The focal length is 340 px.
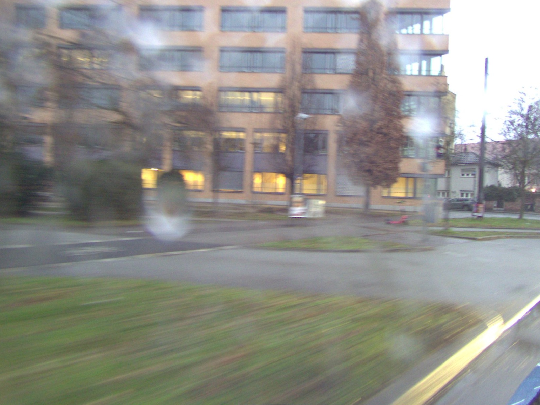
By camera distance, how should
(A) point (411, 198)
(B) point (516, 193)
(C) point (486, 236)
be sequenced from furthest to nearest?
(B) point (516, 193) → (A) point (411, 198) → (C) point (486, 236)

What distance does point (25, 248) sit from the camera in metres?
7.25

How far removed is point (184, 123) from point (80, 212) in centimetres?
597

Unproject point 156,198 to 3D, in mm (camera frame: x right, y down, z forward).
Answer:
(-6309, -217, 18927)

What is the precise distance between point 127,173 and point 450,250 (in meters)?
10.7

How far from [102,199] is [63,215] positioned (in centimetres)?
124

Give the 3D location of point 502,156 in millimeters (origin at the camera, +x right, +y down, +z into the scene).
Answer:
(17111, -3240, 24101)

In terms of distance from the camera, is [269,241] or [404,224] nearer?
[269,241]

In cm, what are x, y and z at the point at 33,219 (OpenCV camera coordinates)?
(-760, 53, 1099)

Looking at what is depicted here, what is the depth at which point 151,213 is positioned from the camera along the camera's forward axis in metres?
16.1

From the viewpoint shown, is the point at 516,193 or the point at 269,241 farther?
the point at 516,193

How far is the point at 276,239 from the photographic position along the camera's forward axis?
9105mm

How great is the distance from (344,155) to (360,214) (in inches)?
151

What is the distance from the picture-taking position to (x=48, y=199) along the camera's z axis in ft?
43.3

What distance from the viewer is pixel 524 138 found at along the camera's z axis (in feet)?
65.6

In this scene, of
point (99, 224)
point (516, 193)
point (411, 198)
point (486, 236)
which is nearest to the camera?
point (99, 224)

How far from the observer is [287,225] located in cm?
1341

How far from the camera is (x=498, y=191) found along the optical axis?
145 ft

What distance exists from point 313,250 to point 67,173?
8624 millimetres

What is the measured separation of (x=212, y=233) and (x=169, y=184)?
915cm

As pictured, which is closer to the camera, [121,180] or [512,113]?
[121,180]

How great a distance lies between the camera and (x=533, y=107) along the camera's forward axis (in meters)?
19.1

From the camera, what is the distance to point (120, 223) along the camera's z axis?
11687mm
